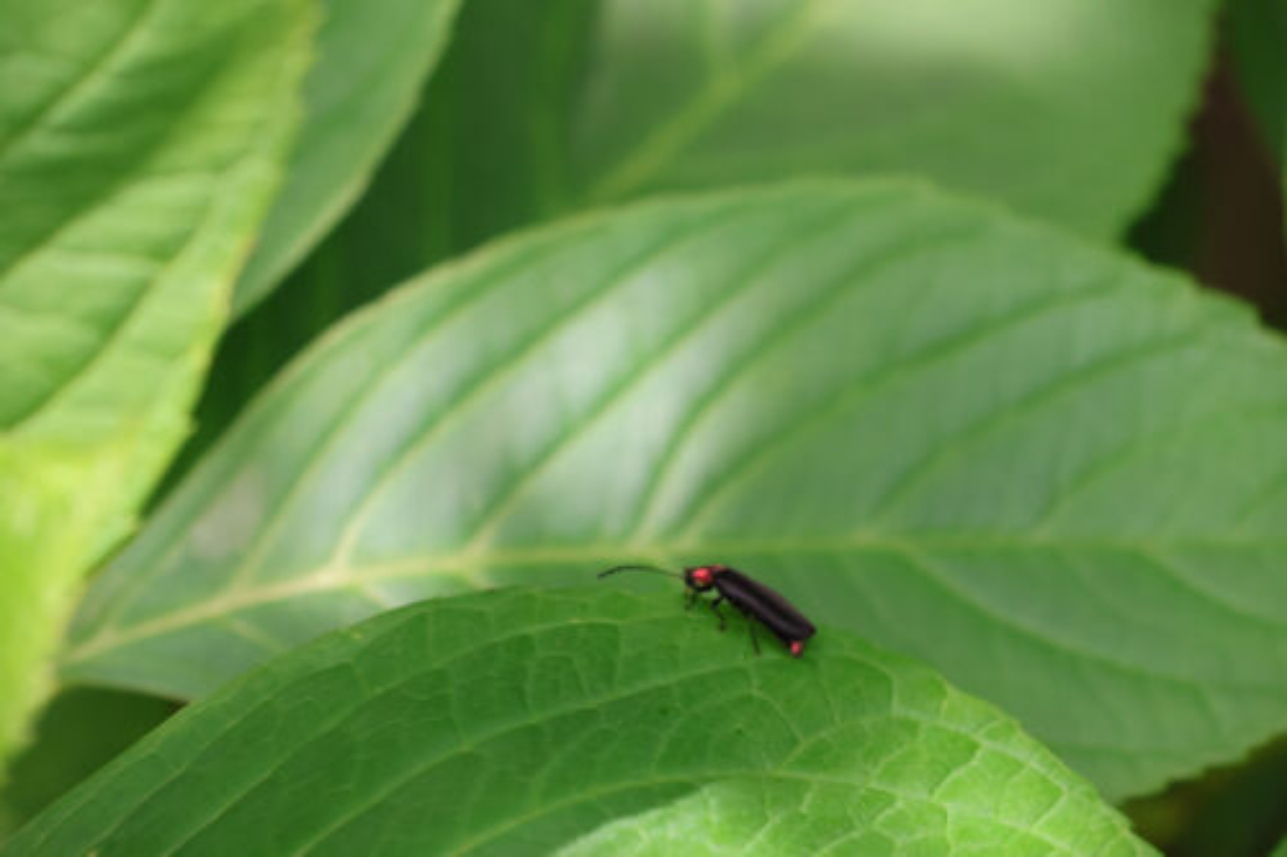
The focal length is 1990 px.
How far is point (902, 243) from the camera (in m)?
0.138
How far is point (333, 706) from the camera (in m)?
0.102
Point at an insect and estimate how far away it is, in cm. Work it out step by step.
Pixel: (742, 600)
Opposite edges: (613, 567), (814, 631)
Size in pixels = √((814 − 613)² + (631 − 567)²) = 211 px
Real size ≈ 1.3 cm
Distance from the camera = focal length × real size ÷ size in pixels = 1990 × 1.3 ÷ 211 = 12.3 cm
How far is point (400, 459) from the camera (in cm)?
13.3
